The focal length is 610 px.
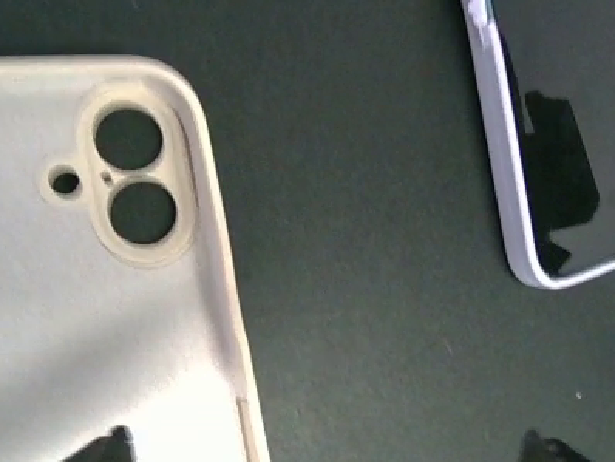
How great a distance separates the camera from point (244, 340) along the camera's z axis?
0.15 meters

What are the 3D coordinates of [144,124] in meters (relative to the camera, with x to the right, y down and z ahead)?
(-0.038, -0.025, 0.146)

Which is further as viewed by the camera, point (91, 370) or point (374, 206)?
point (374, 206)

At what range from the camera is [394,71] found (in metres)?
0.18

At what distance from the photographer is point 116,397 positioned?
0.14m

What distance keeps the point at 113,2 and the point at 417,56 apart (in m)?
0.09

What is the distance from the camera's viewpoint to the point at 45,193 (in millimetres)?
132

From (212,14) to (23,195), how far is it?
0.215ft

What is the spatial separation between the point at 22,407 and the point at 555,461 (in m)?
0.11

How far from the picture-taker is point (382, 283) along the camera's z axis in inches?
7.01

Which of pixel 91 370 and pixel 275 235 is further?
pixel 275 235

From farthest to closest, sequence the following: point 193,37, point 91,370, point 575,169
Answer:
point 575,169
point 193,37
point 91,370

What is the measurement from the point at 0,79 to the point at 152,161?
0.04 meters

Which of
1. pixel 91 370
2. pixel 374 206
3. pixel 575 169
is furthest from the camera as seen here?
pixel 575 169

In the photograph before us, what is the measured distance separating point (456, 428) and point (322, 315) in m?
0.06

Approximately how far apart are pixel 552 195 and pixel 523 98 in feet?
0.11

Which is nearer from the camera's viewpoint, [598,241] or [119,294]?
[119,294]

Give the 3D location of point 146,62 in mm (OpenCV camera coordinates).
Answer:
(-38, -39, 144)

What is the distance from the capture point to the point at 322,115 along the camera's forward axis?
17.2 centimetres

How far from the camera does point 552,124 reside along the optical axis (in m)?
0.20

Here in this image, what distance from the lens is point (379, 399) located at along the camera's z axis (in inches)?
6.91

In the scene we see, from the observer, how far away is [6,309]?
0.13 meters

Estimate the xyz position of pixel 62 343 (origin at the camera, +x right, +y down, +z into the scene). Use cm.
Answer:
(-5.3, 2.5, 13.2)
